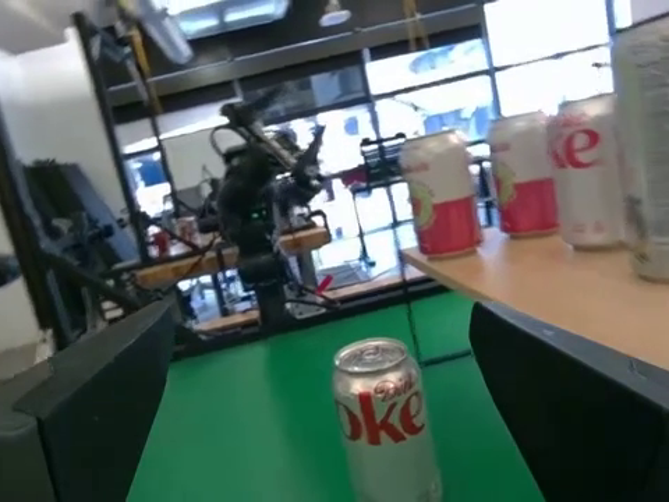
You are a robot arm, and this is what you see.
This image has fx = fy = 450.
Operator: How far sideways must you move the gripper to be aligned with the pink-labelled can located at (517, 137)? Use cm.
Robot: right by 21.1
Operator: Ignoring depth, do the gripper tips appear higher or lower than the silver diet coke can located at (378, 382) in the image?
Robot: higher
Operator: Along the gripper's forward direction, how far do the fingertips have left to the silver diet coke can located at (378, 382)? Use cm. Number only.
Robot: 17.3
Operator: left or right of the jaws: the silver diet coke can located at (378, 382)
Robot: right
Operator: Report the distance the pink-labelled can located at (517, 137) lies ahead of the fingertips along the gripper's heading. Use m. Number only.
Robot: 0.349
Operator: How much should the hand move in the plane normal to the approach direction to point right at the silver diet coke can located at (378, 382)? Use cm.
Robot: right by 5.4, down by 14.7
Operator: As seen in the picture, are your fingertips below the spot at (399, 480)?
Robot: no
